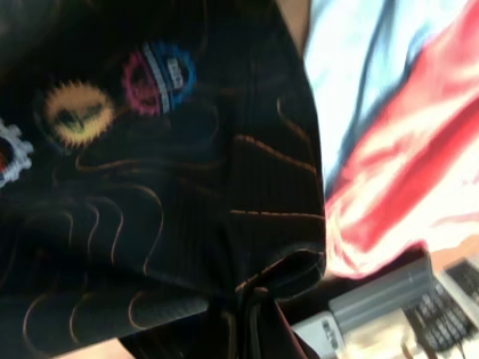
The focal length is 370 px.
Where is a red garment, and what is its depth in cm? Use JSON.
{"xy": [478, 160], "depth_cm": 29.5}
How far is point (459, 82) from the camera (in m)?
0.23
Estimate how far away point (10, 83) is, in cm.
19.2
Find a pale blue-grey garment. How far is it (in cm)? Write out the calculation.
Location: (376, 16)
Edges: (311, 17), (402, 83)
Apparent size = sqrt((402 - 311)^2 + (83 - 17)^2) = 112 px
True size: about 7.0 cm
Depth = focal length * true size / apparent size = 370 * 7.0 / 112 = 23.1 cm
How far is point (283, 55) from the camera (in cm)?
21.7
